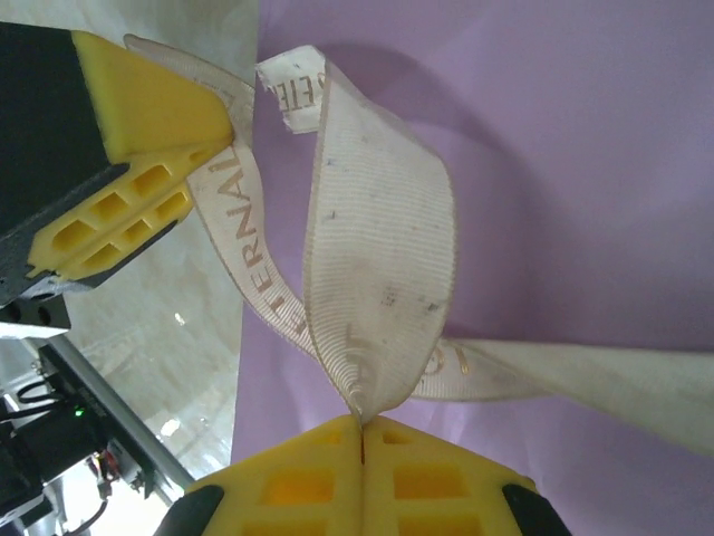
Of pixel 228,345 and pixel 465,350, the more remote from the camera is pixel 228,345.
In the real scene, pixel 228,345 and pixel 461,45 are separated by 20.7 cm, point to point.
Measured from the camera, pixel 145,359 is 34.3 cm away.
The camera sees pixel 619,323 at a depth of 13.2 cm.
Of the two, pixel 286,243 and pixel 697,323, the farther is pixel 286,243.
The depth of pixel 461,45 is 13.1 cm.
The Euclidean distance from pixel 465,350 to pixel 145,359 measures 28.1 cm.
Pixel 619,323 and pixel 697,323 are 1.9 cm apart.
